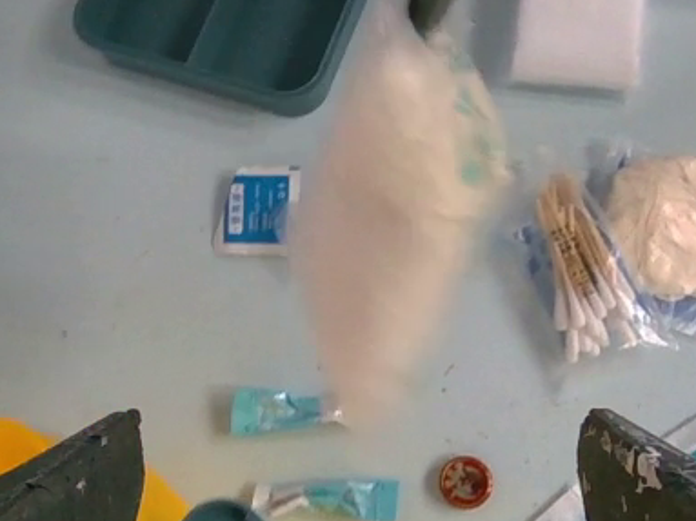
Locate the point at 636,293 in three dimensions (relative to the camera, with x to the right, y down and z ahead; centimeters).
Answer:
(14.7, 1.7, 39.3)

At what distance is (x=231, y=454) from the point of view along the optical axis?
399mm

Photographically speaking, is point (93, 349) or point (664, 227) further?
point (93, 349)

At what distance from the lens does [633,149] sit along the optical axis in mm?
424

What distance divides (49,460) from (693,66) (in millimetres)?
420

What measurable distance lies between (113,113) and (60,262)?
95 mm

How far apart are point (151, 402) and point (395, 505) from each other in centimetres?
14.1

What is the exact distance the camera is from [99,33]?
1.553 feet

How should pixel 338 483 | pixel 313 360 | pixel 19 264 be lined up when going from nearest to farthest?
1. pixel 338 483
2. pixel 313 360
3. pixel 19 264

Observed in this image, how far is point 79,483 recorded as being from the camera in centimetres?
11.5

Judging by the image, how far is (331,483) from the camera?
1.253ft

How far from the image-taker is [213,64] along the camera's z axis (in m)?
0.47

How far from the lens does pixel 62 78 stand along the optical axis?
48.5cm

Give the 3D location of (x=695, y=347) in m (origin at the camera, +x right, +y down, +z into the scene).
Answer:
(0.175, 0.044, 0.386)

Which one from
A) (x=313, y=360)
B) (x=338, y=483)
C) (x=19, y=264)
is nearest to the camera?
(x=338, y=483)

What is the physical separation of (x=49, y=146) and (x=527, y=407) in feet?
1.03

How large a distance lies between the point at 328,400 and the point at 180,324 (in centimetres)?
9.3

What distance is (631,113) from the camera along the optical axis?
1.412ft

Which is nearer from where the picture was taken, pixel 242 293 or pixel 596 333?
pixel 596 333

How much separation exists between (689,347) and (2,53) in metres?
0.43

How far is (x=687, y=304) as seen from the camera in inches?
15.46

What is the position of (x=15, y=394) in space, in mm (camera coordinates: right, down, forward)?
(-182, 74, 426)

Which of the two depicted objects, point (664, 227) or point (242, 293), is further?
point (242, 293)
